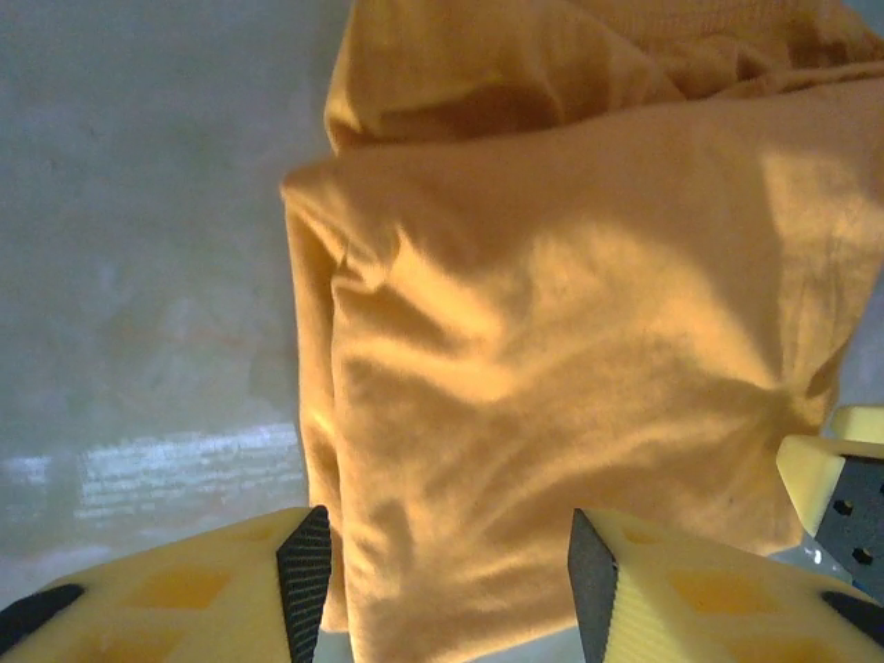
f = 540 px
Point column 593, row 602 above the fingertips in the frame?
No.
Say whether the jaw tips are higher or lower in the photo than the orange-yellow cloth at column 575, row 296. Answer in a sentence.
In the photo, the jaw tips appear lower than the orange-yellow cloth at column 575, row 296.
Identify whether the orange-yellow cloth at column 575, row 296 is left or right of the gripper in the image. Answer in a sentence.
To reach the orange-yellow cloth at column 575, row 296, the hand has to go right.
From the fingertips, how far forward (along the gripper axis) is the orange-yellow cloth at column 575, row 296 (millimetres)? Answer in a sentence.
In the gripper's forward direction, the gap from the tips to the orange-yellow cloth at column 575, row 296 measures 67 mm.
